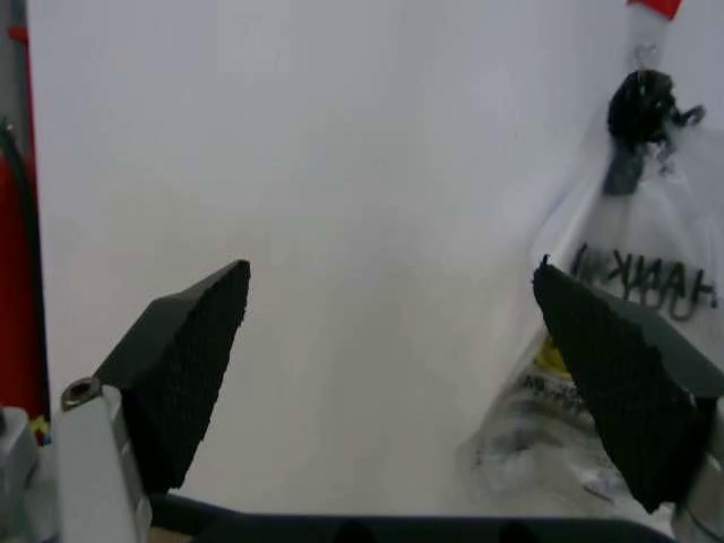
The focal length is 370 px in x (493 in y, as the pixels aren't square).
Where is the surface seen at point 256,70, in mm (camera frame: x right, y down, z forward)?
(-139, -199, 478)

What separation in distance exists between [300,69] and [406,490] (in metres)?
0.48

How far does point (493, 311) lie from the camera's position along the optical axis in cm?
50.2

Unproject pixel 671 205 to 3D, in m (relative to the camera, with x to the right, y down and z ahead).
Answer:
(0.375, -0.062, 0.443)

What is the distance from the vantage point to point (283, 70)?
47.6cm

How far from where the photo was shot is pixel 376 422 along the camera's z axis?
1.782 ft

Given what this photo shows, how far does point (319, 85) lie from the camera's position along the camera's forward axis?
475mm

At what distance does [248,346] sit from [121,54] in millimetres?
344

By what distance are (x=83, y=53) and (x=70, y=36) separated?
23 mm

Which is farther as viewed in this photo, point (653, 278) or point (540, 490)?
point (540, 490)

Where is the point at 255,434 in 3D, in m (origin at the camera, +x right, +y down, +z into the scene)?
(-0.165, 0.186, 0.563)

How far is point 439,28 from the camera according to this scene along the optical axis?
454 mm

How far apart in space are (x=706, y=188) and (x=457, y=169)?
308 mm

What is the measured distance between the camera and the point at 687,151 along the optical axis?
17.87 inches

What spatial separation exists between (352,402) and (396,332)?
0.342 feet

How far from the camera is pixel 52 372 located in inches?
22.73

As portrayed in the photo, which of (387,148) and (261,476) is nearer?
(387,148)

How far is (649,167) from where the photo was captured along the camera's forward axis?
0.43 meters

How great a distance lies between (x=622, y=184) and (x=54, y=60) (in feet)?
2.47

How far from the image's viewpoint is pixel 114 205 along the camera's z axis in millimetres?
523
